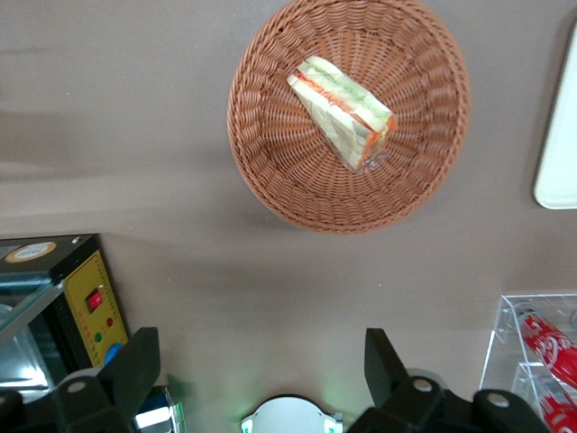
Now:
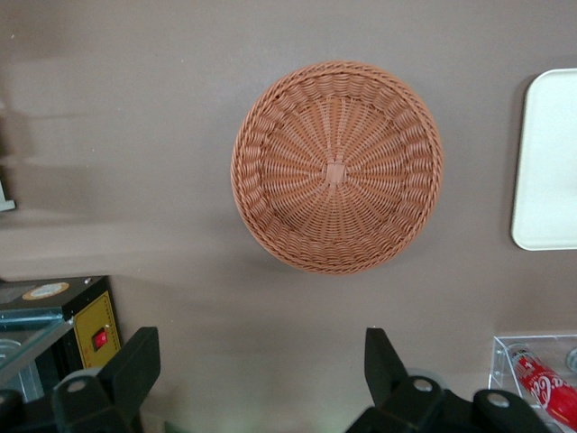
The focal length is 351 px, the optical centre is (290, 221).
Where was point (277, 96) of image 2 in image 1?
[280, 29]
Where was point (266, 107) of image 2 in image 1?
[267, 43]
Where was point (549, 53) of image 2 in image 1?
out of view
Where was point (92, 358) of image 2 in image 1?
[87, 320]
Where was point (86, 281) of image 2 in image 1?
[74, 241]
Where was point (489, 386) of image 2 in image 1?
[490, 343]
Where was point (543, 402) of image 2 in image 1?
[547, 362]
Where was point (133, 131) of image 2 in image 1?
[113, 70]
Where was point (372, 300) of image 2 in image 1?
[379, 259]
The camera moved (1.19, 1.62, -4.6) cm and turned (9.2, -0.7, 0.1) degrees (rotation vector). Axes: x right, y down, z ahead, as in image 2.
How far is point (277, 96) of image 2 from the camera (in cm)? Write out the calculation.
In image 1: (280, 29)
Lens distortion: small
Corrected for the turn = (280, 29) rotated by (-9.2, 0.7, -0.1) degrees = (285, 97)
Parallax in x = 285 − 277 = 8 px, too small to triangulate
Estimated depth ≈ 46.8 cm
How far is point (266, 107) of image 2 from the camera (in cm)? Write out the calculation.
In image 1: (267, 43)
Lens distortion: small
Corrected for the turn = (267, 43) rotated by (-9.2, 0.7, -0.1) degrees = (272, 109)
Parallax in x = 272 − 266 = 6 px, too small to triangulate
Estimated depth ≈ 47.2 cm
